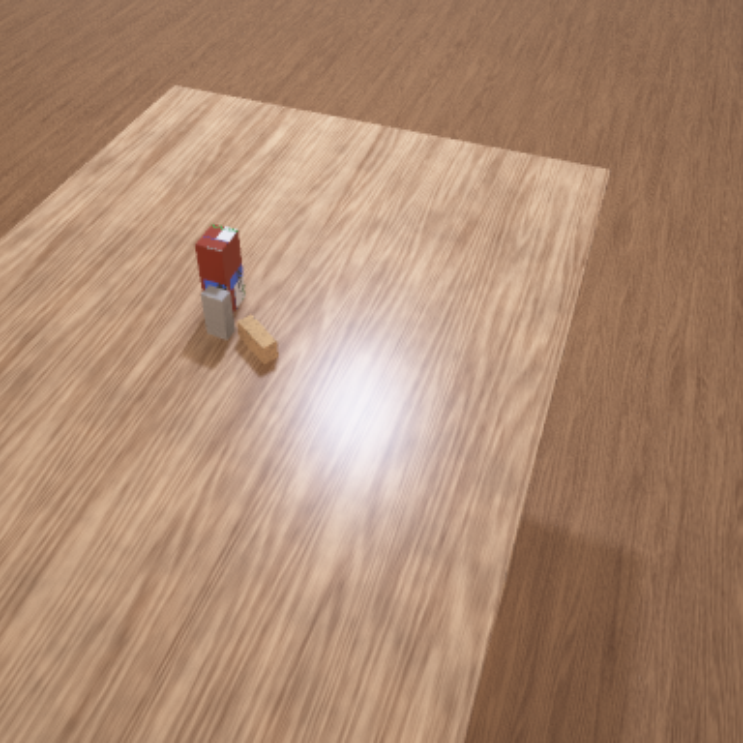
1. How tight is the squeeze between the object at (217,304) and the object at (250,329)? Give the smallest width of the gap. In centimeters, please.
0.9 centimetres
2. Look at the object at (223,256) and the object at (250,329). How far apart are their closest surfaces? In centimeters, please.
3.4 centimetres
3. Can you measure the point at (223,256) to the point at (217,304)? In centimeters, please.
5.4 centimetres
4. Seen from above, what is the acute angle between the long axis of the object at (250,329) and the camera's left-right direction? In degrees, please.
51 deg
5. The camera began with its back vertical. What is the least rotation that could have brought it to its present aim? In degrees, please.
47 deg
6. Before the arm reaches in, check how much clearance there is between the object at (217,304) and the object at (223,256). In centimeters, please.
1.5 centimetres
